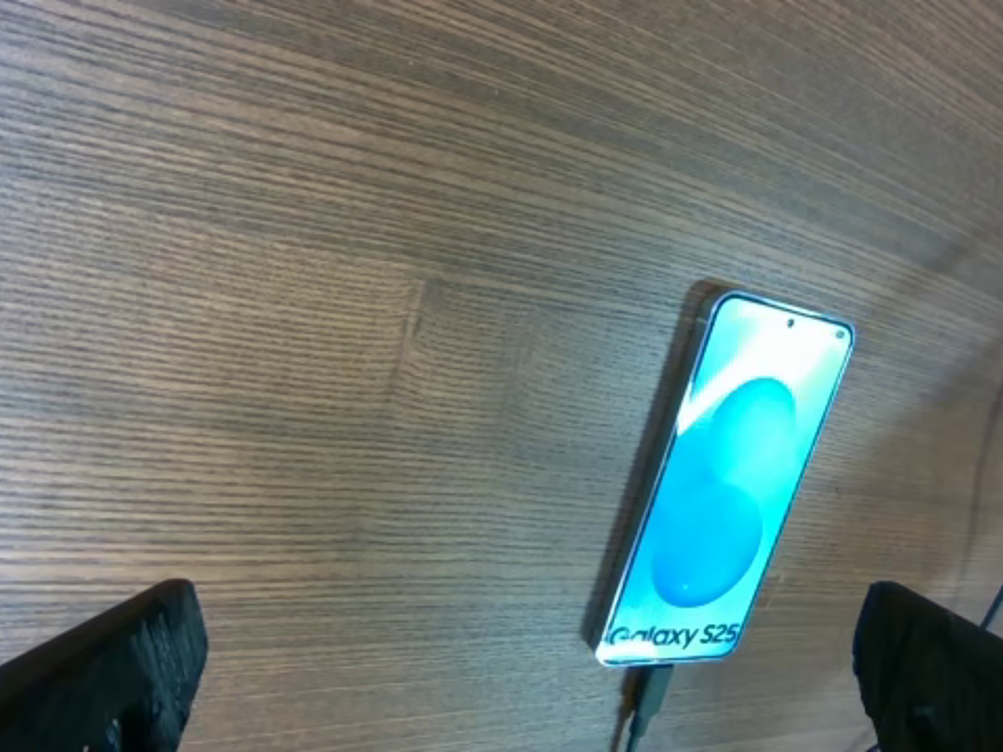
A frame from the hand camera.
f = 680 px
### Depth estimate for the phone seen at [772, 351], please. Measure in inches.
9 in, roughly.

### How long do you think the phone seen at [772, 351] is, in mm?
My estimate is 144 mm.

